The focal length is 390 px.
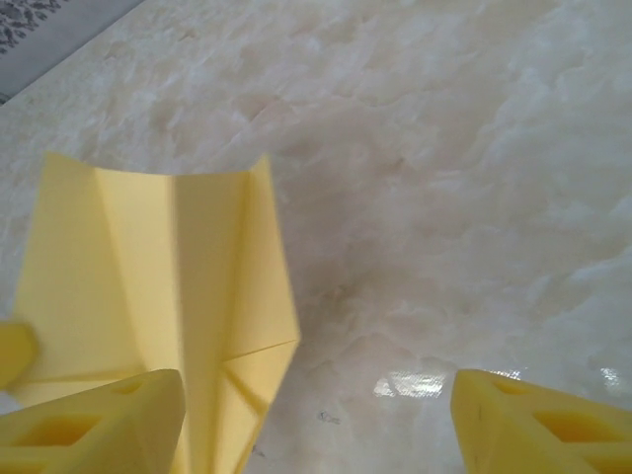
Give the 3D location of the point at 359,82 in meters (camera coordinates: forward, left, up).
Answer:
(0.273, -0.031, 0.112)

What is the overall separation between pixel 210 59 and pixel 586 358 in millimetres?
374

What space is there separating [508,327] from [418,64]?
0.174m

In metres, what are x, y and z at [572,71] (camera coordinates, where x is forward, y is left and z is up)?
(0.205, -0.136, 0.090)

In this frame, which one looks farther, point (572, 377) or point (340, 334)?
point (340, 334)

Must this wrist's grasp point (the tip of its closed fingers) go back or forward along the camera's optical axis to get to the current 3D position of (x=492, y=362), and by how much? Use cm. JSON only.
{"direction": "forward", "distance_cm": 9.0}

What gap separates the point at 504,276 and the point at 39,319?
0.207 meters

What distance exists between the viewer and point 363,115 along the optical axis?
263 millimetres

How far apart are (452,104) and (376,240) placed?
0.094 metres

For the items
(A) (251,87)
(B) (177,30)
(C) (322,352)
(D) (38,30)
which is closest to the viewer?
(C) (322,352)

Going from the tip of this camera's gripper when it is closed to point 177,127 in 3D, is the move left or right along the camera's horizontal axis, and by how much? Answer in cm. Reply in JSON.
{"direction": "left", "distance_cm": 13.1}

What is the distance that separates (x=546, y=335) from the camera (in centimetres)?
17.6

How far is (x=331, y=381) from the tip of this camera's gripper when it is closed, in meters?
0.133

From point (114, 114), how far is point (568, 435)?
0.487 meters

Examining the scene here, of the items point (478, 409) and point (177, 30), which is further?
point (177, 30)

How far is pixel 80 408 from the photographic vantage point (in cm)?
7.1

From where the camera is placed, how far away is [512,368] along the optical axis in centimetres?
17.8

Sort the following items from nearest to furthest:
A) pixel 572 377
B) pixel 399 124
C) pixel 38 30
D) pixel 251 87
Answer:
pixel 572 377 < pixel 399 124 < pixel 251 87 < pixel 38 30

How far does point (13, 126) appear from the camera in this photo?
57.0cm

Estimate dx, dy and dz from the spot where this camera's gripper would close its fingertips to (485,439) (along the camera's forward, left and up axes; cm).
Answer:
(-1.7, -3.3, -0.4)

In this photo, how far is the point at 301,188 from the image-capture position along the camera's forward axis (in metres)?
0.270

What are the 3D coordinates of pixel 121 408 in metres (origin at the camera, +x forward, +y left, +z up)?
(0.070, 0.035, -0.030)

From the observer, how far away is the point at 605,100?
0.193 m

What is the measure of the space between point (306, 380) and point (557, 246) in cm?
15.0

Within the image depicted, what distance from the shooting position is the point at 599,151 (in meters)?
0.187

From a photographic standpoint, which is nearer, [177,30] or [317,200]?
[317,200]

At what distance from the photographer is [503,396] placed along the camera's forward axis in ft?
0.243
